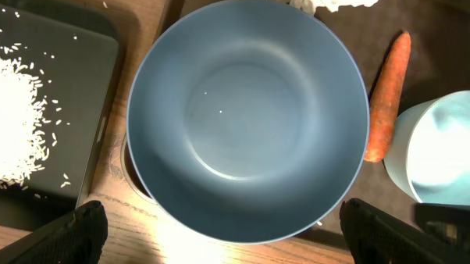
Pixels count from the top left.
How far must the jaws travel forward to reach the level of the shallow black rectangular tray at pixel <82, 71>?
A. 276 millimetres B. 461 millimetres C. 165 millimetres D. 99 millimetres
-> C
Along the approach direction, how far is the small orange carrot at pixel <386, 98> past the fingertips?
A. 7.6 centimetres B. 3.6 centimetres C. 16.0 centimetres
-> C
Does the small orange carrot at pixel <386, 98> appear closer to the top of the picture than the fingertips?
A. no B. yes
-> B
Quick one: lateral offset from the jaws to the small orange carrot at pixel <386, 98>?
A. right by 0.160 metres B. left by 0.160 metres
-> A
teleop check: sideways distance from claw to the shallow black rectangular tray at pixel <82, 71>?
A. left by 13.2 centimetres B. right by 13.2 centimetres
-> A
